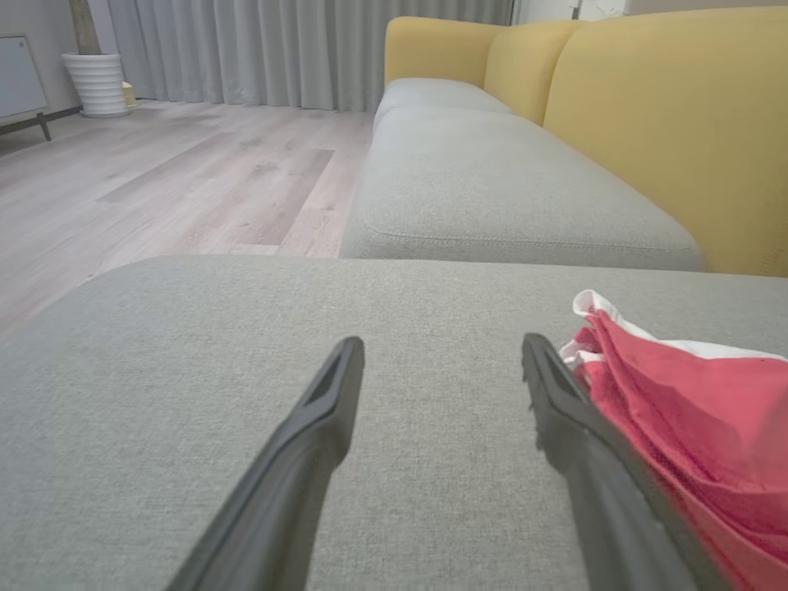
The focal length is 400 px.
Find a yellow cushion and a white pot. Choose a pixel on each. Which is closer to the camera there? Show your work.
Yellow cushion: at (773, 116), depth: about 54.8 cm
White pot: at (95, 71), depth: about 241.0 cm
Comparison: 54.8 < 241.0
Answer: yellow cushion
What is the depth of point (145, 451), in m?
0.20
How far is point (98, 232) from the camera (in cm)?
118.8
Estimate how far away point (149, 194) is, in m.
1.48
